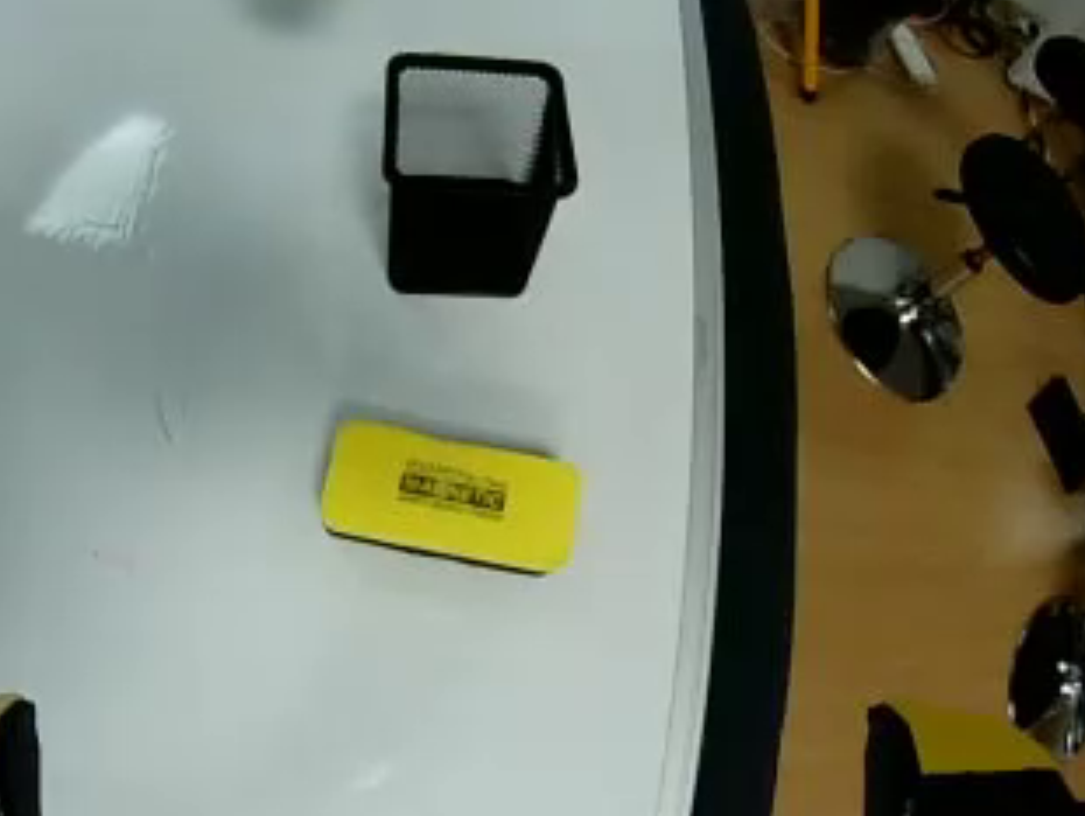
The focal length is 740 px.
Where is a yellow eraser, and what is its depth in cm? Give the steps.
Pixel: (414, 492)
Edge pixels: (327, 473), (574, 522)
Size in pixels = sqrt((574 - 327)^2 + (522 - 473)^2) = 252 px
Actual size ≈ 10.9 cm
Depth = focal length * actual size / size in pixels = 740 * 10.9 / 252 = 32.0 cm
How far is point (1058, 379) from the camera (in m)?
1.355
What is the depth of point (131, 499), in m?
0.325
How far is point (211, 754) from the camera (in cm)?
28.9
